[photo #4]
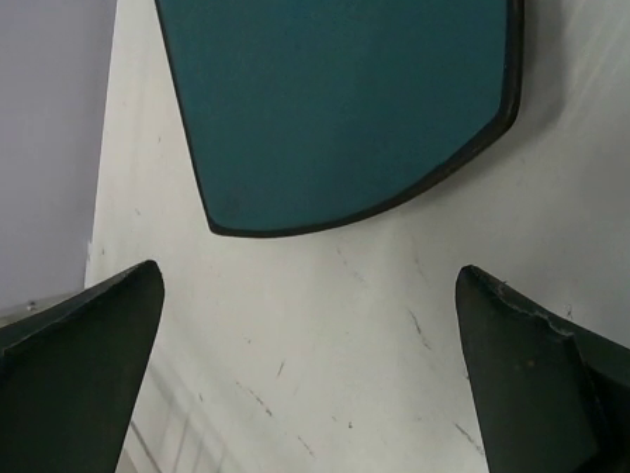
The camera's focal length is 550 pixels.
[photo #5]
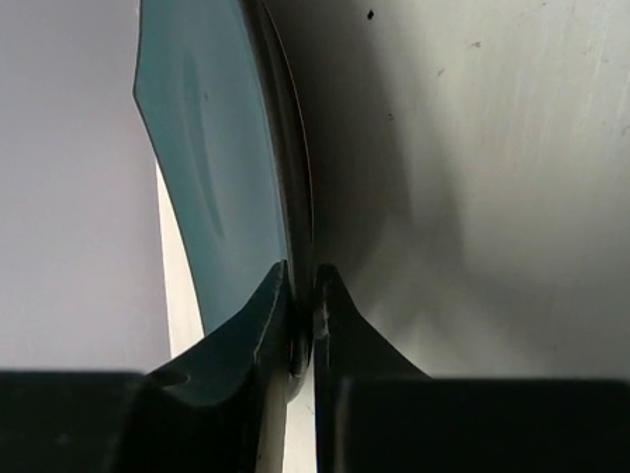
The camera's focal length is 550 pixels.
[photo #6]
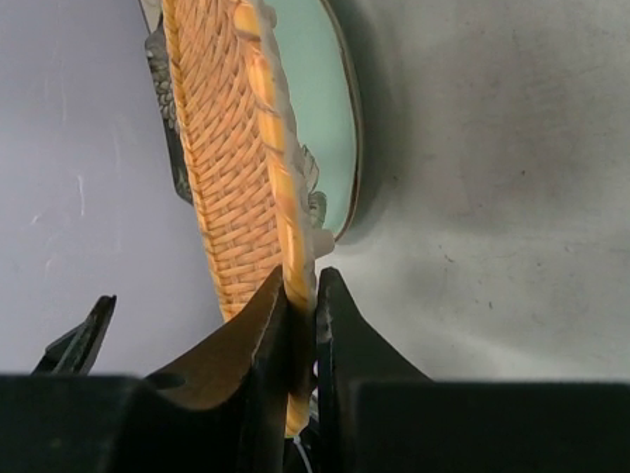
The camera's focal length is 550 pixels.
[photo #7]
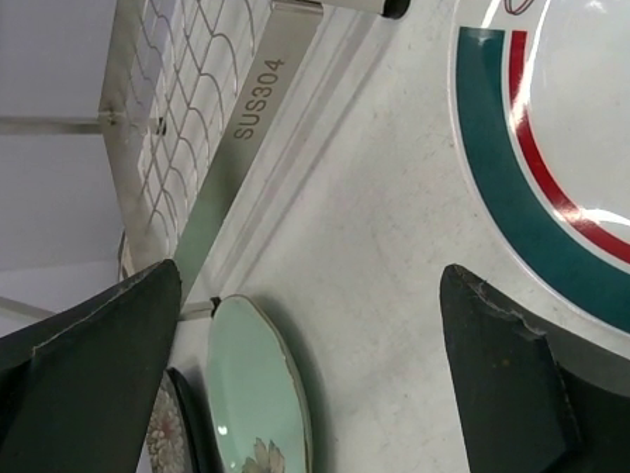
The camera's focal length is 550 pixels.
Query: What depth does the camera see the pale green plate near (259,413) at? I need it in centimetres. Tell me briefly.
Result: The depth is 49.8 cm.
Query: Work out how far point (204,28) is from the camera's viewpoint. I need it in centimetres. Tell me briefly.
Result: It's 42.8 cm away.
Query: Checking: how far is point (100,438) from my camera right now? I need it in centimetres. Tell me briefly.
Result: I'd say 10.3 cm.
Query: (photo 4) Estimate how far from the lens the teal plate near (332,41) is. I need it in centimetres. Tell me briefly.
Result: I'd say 20.1 cm.
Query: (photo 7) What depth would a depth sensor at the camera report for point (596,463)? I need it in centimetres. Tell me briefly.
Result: It's roughly 6.3 cm from the lens.
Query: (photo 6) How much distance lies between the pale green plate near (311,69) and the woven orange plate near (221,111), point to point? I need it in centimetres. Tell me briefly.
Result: Straight line: 17.2 cm.
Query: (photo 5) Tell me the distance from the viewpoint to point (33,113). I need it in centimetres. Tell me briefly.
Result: Estimated at 34.3 cm.
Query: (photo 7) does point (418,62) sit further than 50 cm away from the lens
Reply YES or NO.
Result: NO.
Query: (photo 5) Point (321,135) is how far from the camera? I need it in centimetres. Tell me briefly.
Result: About 17.9 cm.
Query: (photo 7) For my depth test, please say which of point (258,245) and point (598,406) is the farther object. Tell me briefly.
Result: That would be point (258,245).
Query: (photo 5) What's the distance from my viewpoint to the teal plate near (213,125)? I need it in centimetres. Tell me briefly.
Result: The camera is 20.2 cm from the teal plate near (213,125).
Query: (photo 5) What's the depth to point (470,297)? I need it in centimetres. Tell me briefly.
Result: Approximately 13.3 cm.
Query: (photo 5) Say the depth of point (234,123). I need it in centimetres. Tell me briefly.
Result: Around 18.5 cm.
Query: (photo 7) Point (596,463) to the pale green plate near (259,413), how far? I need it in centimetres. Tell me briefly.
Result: Close to 46.2 cm.
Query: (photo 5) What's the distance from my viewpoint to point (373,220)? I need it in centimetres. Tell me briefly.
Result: Depth: 16.2 cm.
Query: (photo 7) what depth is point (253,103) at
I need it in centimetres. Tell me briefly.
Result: The depth is 32.4 cm.
